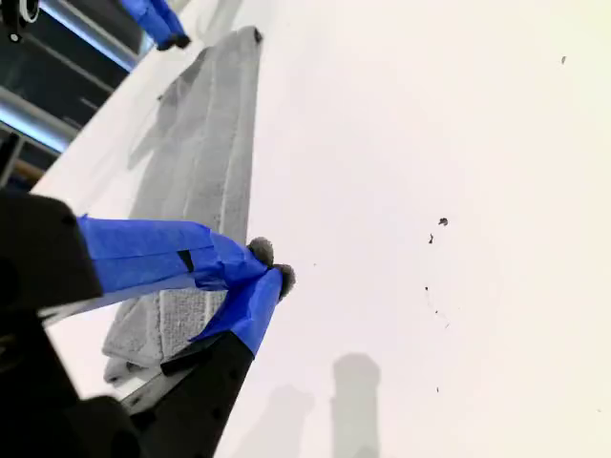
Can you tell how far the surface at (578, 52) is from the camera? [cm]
About 17.2 cm
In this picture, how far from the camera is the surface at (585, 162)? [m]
About 0.150 m
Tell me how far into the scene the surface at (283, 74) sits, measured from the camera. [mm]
About 337 mm
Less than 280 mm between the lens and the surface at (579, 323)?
Yes
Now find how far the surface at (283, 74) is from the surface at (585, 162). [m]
About 0.241 m
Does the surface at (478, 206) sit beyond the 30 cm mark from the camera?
No
